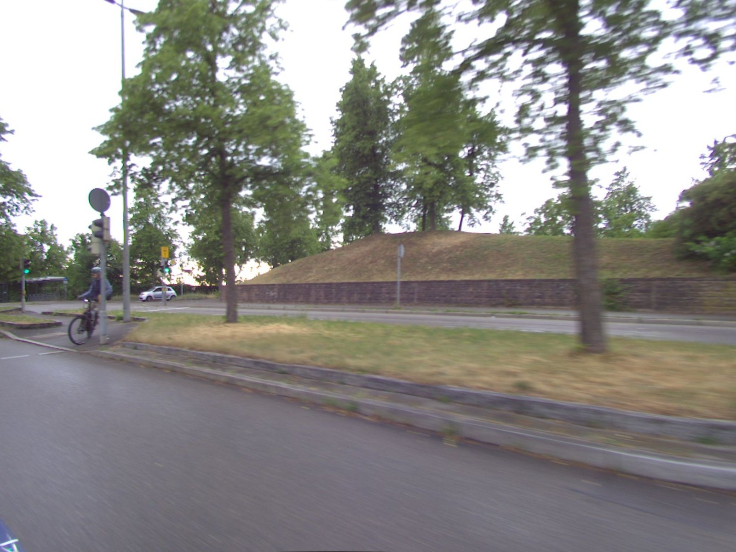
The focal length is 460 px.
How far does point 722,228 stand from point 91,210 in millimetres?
20458

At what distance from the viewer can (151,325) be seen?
43.5 ft

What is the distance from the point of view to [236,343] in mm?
8663

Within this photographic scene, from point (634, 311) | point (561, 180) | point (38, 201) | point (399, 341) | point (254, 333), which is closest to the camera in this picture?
point (561, 180)

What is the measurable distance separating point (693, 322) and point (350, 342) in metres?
10.8

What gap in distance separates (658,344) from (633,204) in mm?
60478

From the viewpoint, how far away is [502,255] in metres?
24.8

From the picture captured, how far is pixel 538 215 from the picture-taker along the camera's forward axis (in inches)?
1438

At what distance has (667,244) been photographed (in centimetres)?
2013

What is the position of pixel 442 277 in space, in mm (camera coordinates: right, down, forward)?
(3939, 58, 24712)

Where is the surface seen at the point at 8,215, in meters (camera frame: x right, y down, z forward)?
(-19.18, -3.14, 23.22)

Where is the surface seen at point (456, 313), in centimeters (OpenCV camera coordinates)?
(346, 142, 1835)

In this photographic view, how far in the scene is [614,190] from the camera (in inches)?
2414

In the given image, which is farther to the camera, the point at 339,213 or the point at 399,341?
the point at 339,213

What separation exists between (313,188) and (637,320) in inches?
436

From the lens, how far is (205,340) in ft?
29.2

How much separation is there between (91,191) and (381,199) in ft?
78.7

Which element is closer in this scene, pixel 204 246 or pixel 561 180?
pixel 561 180

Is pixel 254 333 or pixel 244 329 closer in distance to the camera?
pixel 254 333

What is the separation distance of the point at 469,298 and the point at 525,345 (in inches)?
547

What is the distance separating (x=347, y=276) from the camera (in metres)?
28.1

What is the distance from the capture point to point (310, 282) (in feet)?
95.0

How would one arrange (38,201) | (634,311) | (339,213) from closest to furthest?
(339,213), (634,311), (38,201)
